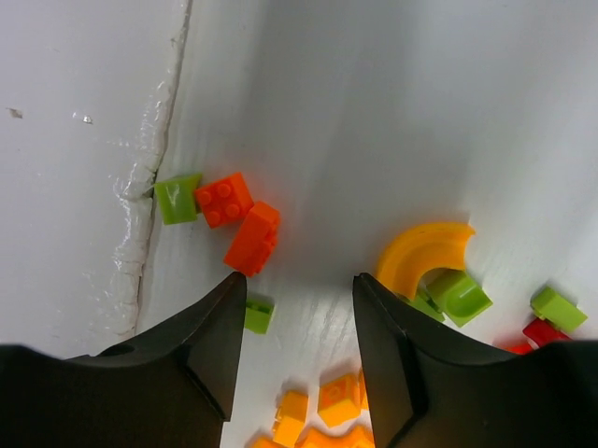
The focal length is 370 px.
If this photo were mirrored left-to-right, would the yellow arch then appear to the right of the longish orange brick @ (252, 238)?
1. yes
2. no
2
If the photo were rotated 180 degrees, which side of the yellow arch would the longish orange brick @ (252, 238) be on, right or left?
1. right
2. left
1
